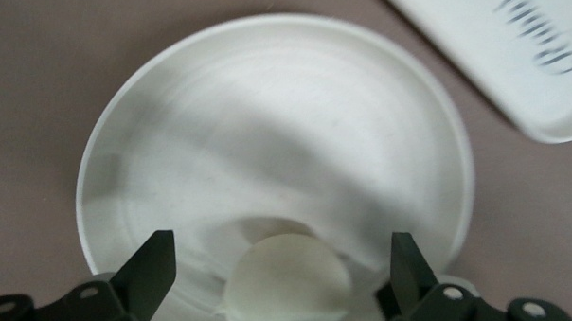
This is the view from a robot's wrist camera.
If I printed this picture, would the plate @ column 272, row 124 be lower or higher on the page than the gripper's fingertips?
higher
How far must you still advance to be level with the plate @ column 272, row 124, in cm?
3.0 cm
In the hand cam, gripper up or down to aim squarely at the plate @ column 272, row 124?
up
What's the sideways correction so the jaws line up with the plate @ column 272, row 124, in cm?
0.7 cm to the left
